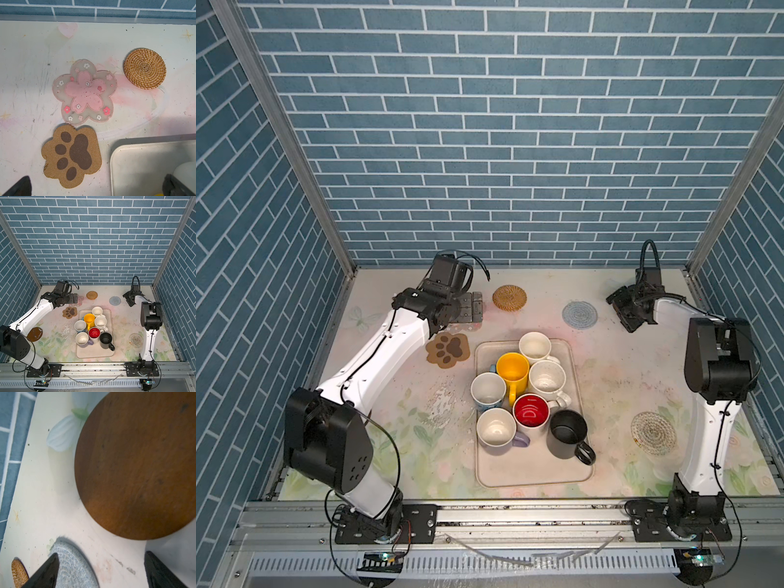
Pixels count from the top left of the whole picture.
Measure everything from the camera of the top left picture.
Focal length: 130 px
Is the paw coaster at (71, 157) right of the gripper or left of it? Reply in plain English. -> My answer: left.
Is the pink flower coaster at (85, 92) right of the gripper or left of it? Reply in plain English. -> My answer: left.
Would a 20 inches advance of the TCP along its approach vector fall short of the pink flower coaster at (85, 92)? (yes/no) -> No.
